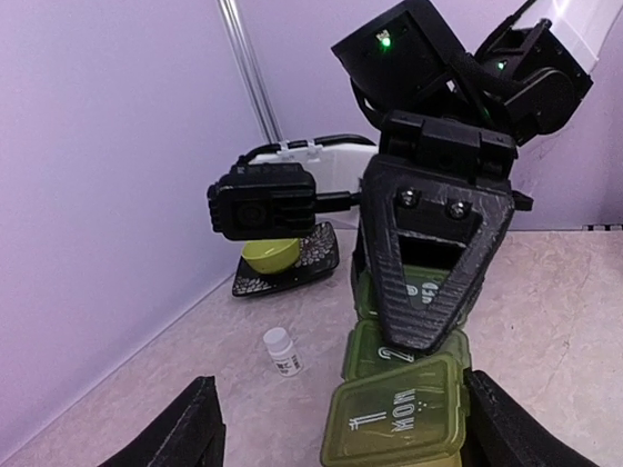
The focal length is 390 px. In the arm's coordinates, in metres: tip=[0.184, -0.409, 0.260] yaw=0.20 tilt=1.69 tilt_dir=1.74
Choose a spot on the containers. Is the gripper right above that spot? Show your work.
Containers: at (398, 414)
Going straight down, the gripper lands at: (351, 422)
Gap right in the picture ≈ 0.014 m
Gap up in the picture ≈ -0.003 m
Picture right, in the arm's axes = (cos(yaw), sin(yaw)) = (cos(0.20), sin(0.20)) = (0.980, 0.199)
Picture up, in the arm's axes = (-sin(yaw), cos(yaw)) = (-0.199, 0.980)
Move = gap right * picture right + gap up * picture up = 0.014 * (0.980, 0.199) + (-0.003) * (-0.199, 0.980) = (0.014, 0.000) m
New position = tip + move = (0.184, -0.409) + (0.014, 0.000) = (0.198, -0.409) m
Distance to move = sqrt(0.014^2 + 0.000^2) = 0.014 m
Lined up (within 0.02 m)? 0.014 < 0.02, so yes
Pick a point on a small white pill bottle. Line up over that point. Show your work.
Small white pill bottle: at (281, 351)
Going straight down, the gripper lands at: (351, 422)
Gap right in the picture ≈ -0.126 m
Gap up in the picture ≈ 0.285 m
Picture right, in the arm's axes = (cos(yaw), sin(yaw)) = (cos(0.20), sin(0.20)) = (0.980, 0.199)
Picture up, in the arm's axes = (-sin(yaw), cos(yaw)) = (-0.199, 0.980)
Move = gap right * picture right + gap up * picture up = -0.126 * (0.980, 0.199) + 0.285 * (-0.199, 0.980) = (-0.180, 0.254) m
New position = tip + move = (0.184, -0.409) + (-0.180, 0.254) = (0.004, -0.155) m
Distance to move = sqrt((-0.180)^2 + 0.254^2) = 0.311 m
Lined up to begin with (within 0.02 m)? 0.311 >= 0.02, so no
